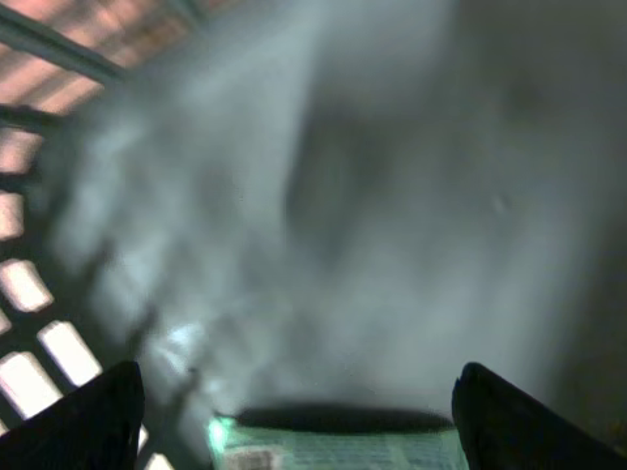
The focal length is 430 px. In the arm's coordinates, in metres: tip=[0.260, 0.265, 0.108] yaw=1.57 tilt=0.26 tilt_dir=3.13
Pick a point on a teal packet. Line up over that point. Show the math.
Teal packet: pixel (247, 448)
Where the gripper would land: (293, 272)
Error right in the picture ≈ -0.019 m
Error up in the picture ≈ -0.075 m
Picture right, in the arm's axes = (cos(yaw), sin(yaw)) = (cos(1.57), sin(1.57)) = (0.001, 1.000)
Picture up, in the arm's axes = (-sin(yaw), cos(yaw)) = (-1.000, 0.001)
Move = error right × picture right + error up × picture up = -0.019 × (0.001, 1.000) + (-0.075) × (-1.000, 0.001) = (0.075, -0.019) m
Goal = tip + move = (0.260, 0.265) + (0.075, -0.019) = (0.335, 0.246) m
Length of the move = √(0.075² + (-0.019)²) = 0.077 m
Lined up to begin with (within 0.02 m)? 0.077 ≥ 0.02, so no
